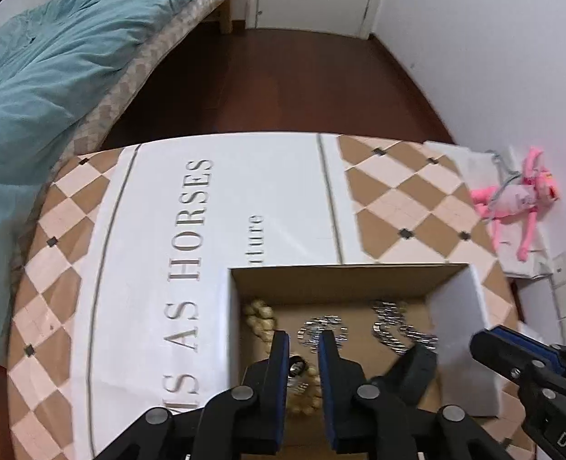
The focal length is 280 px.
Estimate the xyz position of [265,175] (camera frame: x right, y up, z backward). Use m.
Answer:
(-0.018, 0.056, -0.285)

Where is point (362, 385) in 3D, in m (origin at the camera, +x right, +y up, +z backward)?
(0.024, -0.047, -0.073)

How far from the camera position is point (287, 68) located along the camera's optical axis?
1299 millimetres

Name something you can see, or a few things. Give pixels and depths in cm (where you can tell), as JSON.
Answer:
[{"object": "open cardboard box", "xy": [457, 307], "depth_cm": 17.7}, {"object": "silver bracelet", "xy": [321, 327]}, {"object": "wooden bead bracelet", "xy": [259, 316]}, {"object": "small dark ring", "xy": [297, 364]}, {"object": "teal blanket", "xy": [16, 107]}, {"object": "silver chain", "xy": [393, 320]}]

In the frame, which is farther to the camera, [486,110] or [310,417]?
[486,110]

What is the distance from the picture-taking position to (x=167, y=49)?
58.7 centimetres

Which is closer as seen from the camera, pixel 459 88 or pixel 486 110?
pixel 486 110

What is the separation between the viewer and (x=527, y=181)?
0.529 m

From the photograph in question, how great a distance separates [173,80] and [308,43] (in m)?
0.916

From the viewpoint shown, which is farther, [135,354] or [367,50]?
[367,50]

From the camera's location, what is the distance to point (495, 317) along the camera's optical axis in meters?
0.218

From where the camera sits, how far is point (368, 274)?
0.174 m

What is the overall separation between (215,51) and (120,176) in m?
1.532

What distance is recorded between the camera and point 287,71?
1.276m

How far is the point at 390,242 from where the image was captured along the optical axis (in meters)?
0.255

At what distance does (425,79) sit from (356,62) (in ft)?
1.568

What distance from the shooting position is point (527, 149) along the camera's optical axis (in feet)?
1.907

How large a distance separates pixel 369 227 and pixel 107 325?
0.840 ft
